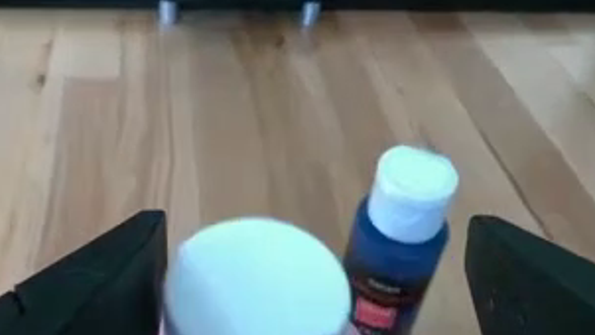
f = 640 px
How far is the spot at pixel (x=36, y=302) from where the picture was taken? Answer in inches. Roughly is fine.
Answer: 3 in
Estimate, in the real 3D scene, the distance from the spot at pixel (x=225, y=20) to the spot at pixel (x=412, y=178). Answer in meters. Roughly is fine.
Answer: 0.29 m
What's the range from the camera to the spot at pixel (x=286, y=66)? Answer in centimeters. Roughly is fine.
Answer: 43 cm
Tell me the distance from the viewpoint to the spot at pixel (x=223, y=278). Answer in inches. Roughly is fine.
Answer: 4 in
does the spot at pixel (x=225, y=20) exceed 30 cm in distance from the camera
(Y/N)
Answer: Y
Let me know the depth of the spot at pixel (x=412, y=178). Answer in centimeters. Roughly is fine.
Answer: 21 cm
